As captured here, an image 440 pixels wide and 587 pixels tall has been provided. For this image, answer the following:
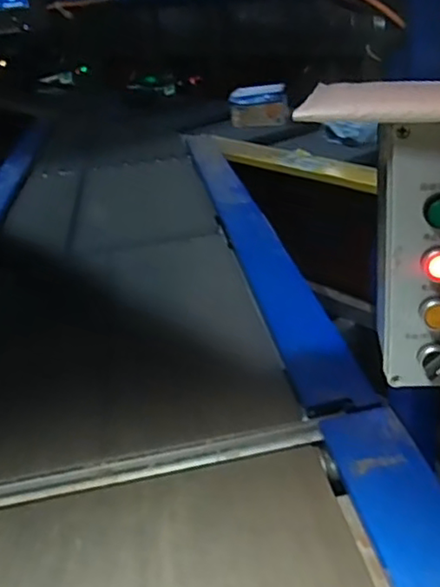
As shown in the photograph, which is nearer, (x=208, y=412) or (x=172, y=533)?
(x=172, y=533)

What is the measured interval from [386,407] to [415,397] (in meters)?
0.060

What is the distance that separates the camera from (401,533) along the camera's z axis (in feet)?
2.330

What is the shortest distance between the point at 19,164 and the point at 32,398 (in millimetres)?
1565

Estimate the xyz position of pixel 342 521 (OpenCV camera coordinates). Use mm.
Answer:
(146, 270, 767)

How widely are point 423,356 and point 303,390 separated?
46.0 cm

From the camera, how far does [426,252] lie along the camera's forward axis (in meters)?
0.524

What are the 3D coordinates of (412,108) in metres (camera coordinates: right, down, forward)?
(0.141, -0.135, 0.453)

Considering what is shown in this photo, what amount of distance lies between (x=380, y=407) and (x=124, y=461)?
36.9 cm

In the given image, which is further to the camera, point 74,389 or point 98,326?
point 98,326

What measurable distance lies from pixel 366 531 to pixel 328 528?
4.5 cm

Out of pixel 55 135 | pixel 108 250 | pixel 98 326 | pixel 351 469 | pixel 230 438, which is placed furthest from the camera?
pixel 55 135

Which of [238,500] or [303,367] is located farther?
[303,367]

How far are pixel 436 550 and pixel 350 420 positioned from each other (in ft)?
0.796

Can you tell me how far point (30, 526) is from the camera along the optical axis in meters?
0.824

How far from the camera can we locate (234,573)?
2.365 ft

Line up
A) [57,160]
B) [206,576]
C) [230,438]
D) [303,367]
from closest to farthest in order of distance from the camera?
1. [206,576]
2. [230,438]
3. [303,367]
4. [57,160]

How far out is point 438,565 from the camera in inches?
26.16

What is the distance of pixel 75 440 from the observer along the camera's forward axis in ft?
3.248

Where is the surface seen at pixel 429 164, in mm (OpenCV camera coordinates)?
(167, -103, 495)

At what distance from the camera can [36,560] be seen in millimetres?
775

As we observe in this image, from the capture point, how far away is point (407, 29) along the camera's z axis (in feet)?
2.161

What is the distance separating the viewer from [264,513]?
798 mm
